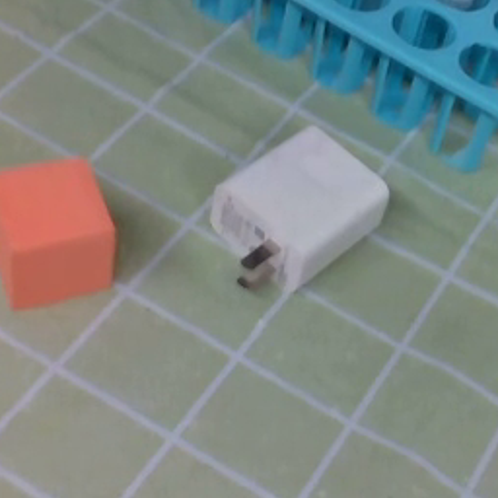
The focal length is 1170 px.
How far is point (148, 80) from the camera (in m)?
0.490
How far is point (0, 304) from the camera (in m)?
0.411
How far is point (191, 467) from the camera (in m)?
0.391
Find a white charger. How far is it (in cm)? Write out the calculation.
Position in the image: (304, 201)
Edges: (237, 254), (358, 159)
Apparent span = sqrt((358 - 237)^2 + (254 - 159)^2) = 154 px
True span ≈ 5.9 cm
Depth = focal length * true span / apparent span = 1170 * 5.9 / 154 = 44.8 cm
